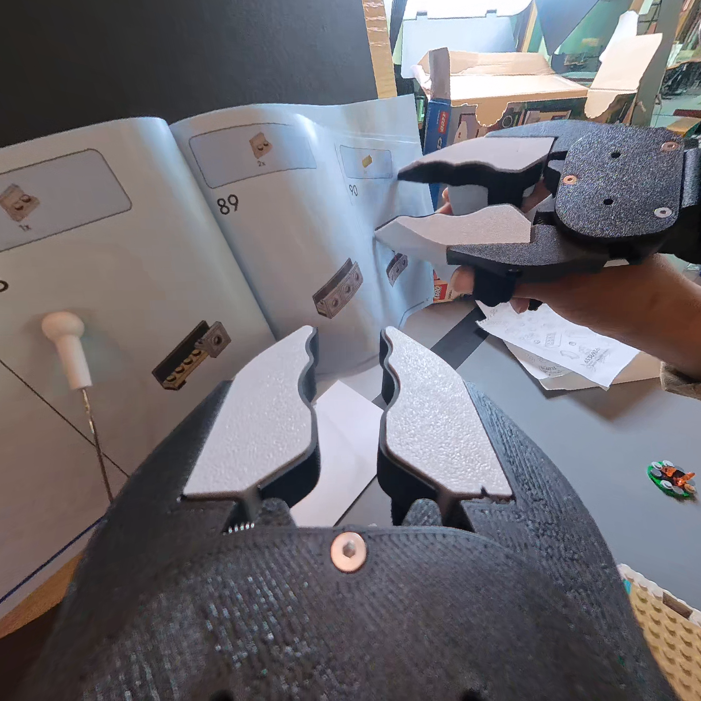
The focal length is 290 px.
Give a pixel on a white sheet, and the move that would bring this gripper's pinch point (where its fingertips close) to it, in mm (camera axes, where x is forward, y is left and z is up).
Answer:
[341, 436], offset (181, 9, -104)

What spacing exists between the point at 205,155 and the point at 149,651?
0.468ft

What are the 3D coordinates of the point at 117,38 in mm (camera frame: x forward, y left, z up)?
(99, 79, 105)

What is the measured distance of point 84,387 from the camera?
10.4cm

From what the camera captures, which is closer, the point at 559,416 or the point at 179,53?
the point at 179,53

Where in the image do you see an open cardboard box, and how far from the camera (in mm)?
(512,79), 409 mm

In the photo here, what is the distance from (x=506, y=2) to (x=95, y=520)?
68.4 cm

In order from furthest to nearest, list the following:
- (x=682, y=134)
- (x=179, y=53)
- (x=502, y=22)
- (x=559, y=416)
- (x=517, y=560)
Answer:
(x=682, y=134) > (x=502, y=22) > (x=559, y=416) > (x=179, y=53) > (x=517, y=560)

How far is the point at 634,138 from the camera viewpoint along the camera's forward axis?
0.482 feet

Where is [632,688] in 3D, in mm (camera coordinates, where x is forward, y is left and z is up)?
(39, -37, -44)

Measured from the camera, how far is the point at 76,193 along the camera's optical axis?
0.305ft

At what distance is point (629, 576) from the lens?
216 mm

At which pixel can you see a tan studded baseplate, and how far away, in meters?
(667,637), 0.192 meters

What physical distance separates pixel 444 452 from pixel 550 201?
0.511 feet

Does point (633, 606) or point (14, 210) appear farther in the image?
point (633, 606)

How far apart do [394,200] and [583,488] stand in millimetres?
312

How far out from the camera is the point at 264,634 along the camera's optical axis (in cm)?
4.1

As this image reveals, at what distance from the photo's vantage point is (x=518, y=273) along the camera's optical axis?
0.499 ft

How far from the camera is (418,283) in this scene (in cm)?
23.7

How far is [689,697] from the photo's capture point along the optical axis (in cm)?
17.5

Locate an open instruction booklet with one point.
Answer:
(159, 265)
